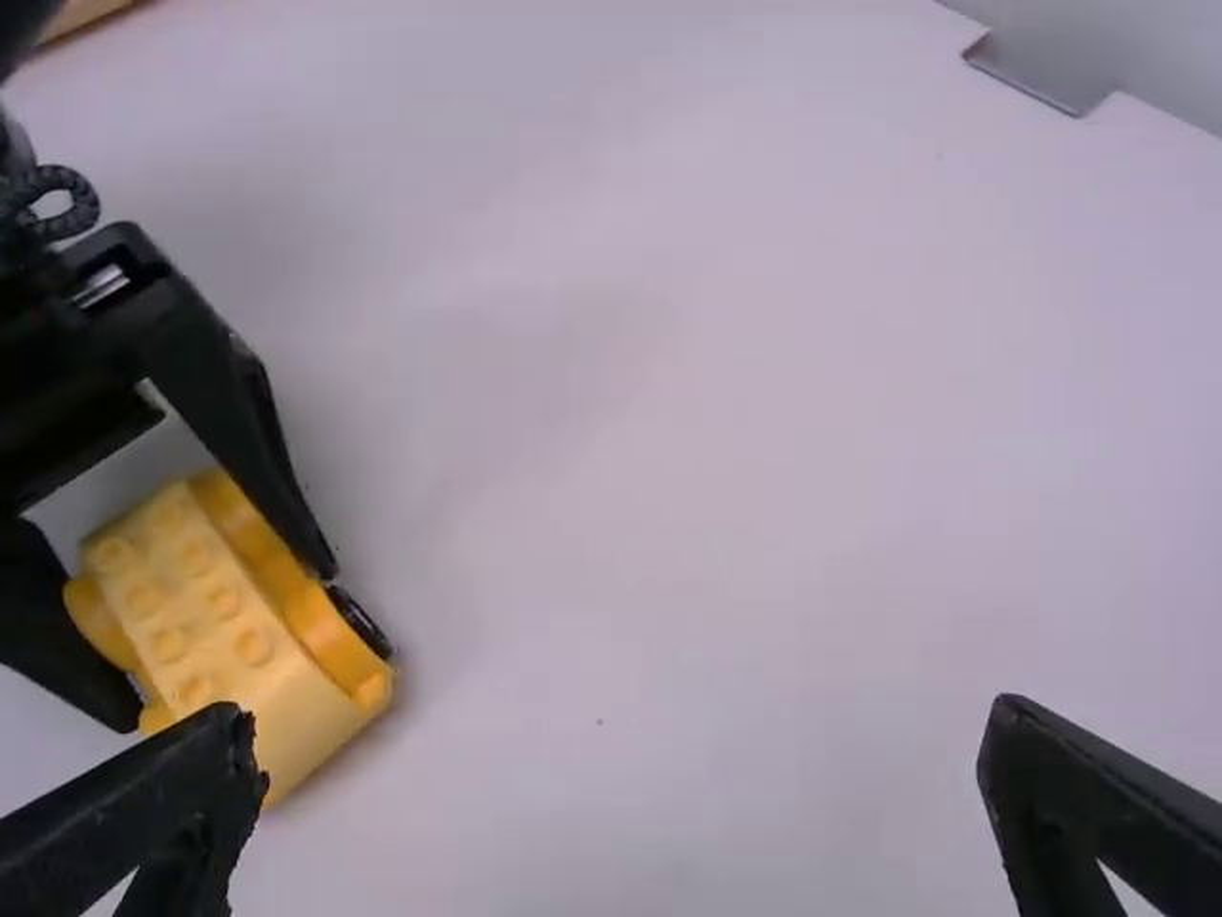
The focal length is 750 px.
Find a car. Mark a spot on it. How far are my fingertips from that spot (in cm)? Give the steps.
Where the fingertips would meet: pixel (618, 742), depth ≈ 9.5 cm
Car: pixel (231, 640), depth ≈ 19.1 cm
Ahead = object depth − fingertip depth = 19.1 − 9.5 = 9.6 cm
Right of the fingertips ≈ -9.9 cm
Down from the fingertips ≈ 1.0 cm
Distance = √(ahead² + right² + down²) = √(9.6² + (-9.9)² + 1.0²) = 13.8 cm
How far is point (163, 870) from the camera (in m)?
0.082
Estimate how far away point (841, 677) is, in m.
0.215
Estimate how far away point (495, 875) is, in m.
0.195
